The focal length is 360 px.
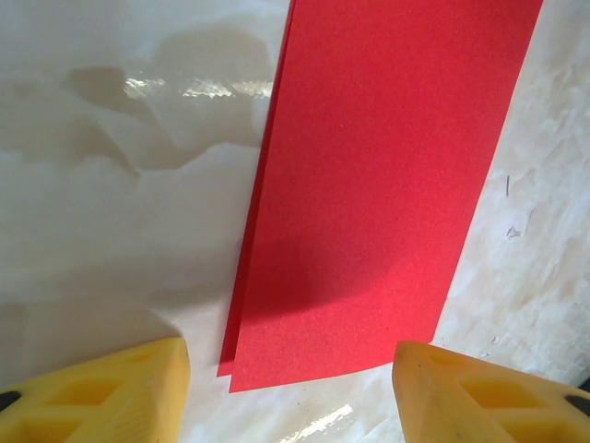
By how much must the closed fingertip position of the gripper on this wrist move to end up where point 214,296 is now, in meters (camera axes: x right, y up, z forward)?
(-0.020, 0.015, 0.001)

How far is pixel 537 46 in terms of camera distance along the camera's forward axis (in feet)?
0.43

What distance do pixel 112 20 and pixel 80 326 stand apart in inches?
2.44

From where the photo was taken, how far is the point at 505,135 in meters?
0.14

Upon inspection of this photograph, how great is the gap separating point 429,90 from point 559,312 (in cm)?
22.8

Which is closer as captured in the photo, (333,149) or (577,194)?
(333,149)

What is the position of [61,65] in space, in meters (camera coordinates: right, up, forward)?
(-0.039, 0.027, 0.062)

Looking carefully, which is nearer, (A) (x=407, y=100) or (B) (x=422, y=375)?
(B) (x=422, y=375)

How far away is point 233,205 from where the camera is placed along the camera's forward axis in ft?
0.29

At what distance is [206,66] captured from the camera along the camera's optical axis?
0.243 feet

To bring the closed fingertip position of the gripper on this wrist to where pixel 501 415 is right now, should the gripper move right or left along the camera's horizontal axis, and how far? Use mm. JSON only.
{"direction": "right", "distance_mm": 33}

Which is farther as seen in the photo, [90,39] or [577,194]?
[577,194]

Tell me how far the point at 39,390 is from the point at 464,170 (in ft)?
0.46

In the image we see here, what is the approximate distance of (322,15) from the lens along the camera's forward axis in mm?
83

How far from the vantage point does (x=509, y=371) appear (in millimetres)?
72

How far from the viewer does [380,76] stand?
0.10m

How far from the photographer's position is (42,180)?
6.6 centimetres

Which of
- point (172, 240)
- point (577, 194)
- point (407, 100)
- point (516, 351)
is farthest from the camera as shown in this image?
point (516, 351)

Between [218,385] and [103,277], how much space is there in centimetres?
4.9

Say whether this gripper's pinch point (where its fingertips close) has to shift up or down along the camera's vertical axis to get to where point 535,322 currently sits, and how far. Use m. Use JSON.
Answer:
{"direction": "down", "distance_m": 0.029}

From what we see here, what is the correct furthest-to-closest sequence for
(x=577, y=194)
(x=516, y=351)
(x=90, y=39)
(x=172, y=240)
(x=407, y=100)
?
(x=516, y=351)
(x=577, y=194)
(x=407, y=100)
(x=172, y=240)
(x=90, y=39)

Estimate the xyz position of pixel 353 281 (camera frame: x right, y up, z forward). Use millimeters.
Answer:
(21, -19, 121)

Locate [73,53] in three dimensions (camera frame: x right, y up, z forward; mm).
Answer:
(-37, 29, 62)

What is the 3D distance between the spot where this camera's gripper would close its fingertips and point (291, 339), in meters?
0.02

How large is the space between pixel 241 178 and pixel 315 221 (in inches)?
1.06

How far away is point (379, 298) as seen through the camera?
0.13m

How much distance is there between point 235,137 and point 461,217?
0.10m
